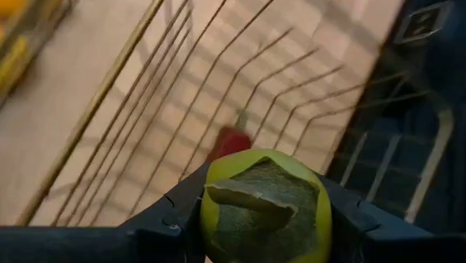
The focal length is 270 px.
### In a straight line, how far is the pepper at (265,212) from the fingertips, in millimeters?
44

